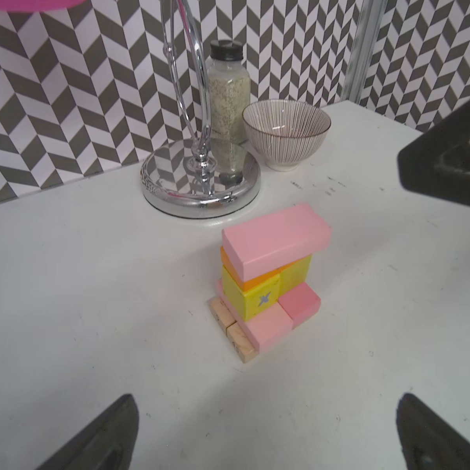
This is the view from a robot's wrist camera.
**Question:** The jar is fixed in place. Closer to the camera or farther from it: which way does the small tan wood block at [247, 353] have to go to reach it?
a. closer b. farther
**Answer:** b. farther

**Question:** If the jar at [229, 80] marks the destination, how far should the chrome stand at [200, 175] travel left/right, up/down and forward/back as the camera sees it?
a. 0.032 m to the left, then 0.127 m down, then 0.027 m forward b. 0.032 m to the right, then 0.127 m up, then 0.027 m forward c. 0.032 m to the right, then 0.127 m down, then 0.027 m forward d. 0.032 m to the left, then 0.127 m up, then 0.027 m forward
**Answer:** b. 0.032 m to the right, then 0.127 m up, then 0.027 m forward

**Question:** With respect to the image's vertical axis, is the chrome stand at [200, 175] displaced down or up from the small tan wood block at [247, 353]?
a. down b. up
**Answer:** b. up

